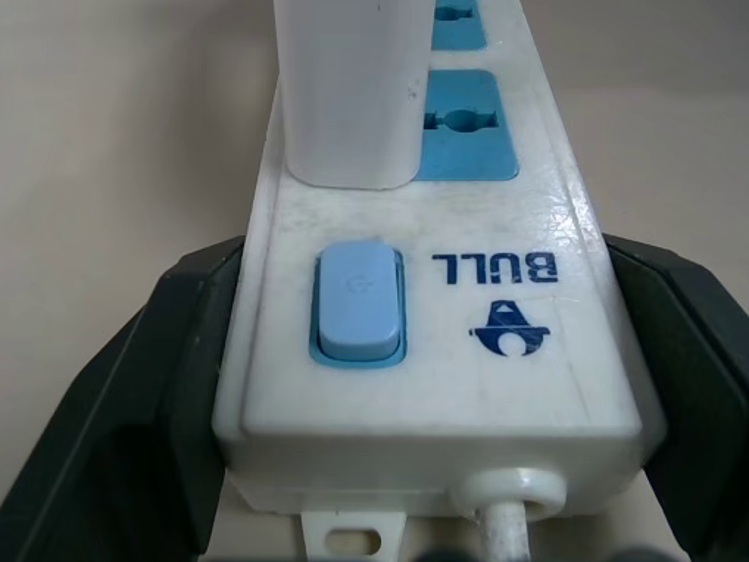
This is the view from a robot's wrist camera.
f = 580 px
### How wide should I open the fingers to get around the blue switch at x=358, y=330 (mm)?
Maybe 12 mm.

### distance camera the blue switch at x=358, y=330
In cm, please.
I'd estimate 7.6 cm.

